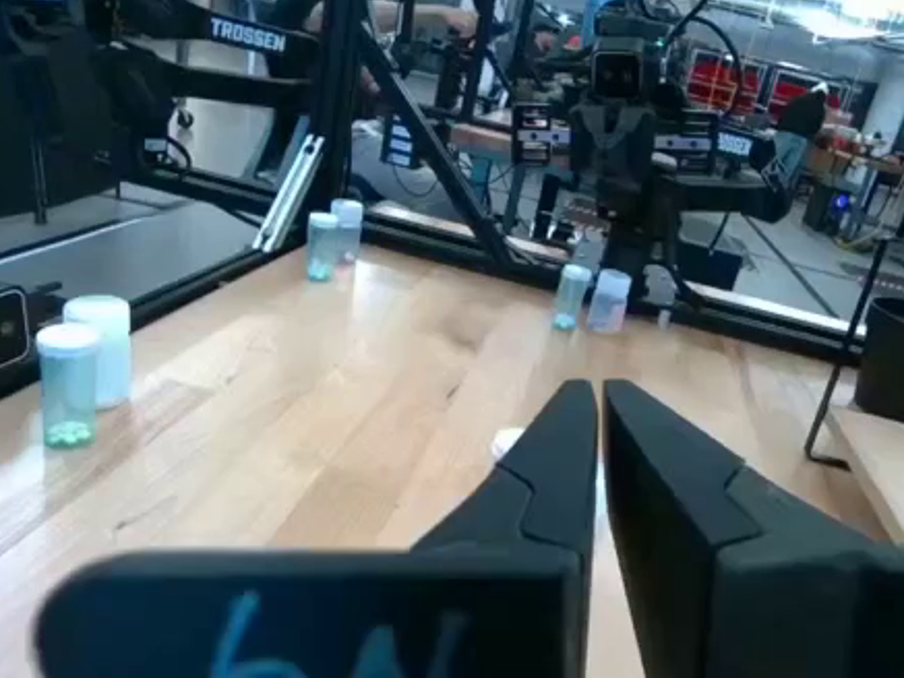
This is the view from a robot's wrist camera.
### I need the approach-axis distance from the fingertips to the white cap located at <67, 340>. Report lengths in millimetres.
214

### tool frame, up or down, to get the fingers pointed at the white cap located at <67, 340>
down

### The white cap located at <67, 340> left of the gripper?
yes

